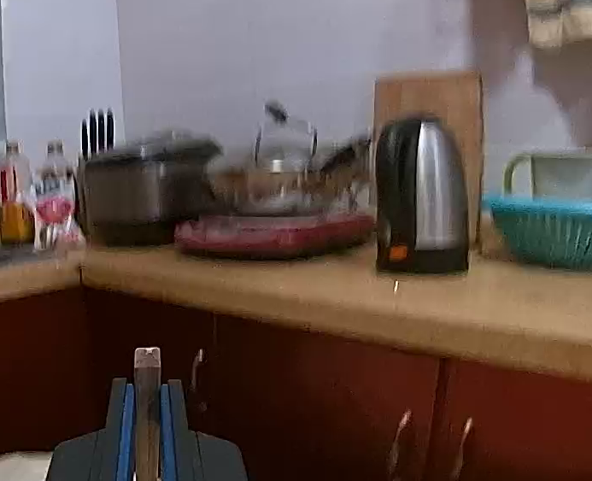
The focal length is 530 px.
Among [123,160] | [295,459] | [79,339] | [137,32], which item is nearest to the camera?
[295,459]

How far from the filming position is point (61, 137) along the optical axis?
1.525 m

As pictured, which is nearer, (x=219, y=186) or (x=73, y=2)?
(x=219, y=186)

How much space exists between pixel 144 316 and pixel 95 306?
157mm

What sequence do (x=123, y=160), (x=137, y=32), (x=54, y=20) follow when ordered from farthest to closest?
(x=137, y=32) > (x=54, y=20) > (x=123, y=160)

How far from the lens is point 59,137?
1514mm

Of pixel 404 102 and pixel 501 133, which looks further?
pixel 404 102

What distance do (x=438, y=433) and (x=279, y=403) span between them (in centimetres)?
24.0

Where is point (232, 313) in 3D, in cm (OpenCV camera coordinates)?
(-9.0, 10.4, 75.0)

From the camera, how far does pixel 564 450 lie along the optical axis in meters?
0.498

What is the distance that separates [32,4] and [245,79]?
2.441ft

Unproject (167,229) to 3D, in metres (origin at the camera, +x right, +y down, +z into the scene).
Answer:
(-0.271, -0.024, 1.088)

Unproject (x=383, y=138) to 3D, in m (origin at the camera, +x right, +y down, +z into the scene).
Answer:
(0.128, -0.142, 0.737)

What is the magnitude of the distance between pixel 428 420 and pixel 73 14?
1617 millimetres

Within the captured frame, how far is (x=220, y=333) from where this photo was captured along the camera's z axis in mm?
778

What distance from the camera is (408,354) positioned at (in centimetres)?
59.7

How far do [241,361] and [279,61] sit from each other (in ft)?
2.825

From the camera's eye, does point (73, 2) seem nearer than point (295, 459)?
No

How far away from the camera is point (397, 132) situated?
2.399 feet

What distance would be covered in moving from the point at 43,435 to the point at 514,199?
967 millimetres

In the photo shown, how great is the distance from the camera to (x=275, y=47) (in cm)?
133.0

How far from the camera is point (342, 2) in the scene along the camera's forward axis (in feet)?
3.940

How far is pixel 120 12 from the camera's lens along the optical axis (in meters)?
1.665
